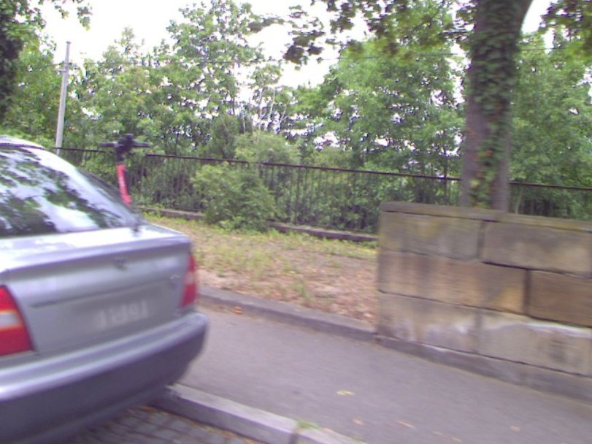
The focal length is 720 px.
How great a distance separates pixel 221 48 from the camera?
35099 mm

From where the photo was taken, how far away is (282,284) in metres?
6.63

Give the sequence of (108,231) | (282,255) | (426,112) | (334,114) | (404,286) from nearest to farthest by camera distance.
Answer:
(108,231), (404,286), (282,255), (426,112), (334,114)

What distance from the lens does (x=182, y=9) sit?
120 feet

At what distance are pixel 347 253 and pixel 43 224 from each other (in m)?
6.50

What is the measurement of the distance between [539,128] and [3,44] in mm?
24831

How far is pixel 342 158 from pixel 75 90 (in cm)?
1625

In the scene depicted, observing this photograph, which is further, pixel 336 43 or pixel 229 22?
pixel 229 22

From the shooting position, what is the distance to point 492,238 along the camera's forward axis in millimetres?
4758

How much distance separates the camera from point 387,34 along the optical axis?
361 inches

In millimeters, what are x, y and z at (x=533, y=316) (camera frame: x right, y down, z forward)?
(1459, 552, 4637)

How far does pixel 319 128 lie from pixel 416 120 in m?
4.40

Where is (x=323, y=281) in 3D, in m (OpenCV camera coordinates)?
(0.26, 0.54, 7.11)

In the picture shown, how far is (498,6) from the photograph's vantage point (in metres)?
5.52

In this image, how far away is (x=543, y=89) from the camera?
78.4 ft

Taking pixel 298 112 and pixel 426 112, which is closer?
pixel 426 112

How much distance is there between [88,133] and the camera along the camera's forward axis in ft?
118

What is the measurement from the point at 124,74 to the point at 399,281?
31111mm

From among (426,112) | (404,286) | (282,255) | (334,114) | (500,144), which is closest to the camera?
(404,286)

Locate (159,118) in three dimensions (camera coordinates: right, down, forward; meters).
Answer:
(-6.23, -4.53, 32.22)

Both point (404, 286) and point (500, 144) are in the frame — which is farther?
point (500, 144)

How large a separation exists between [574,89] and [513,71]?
20.0 metres

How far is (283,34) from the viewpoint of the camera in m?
9.29
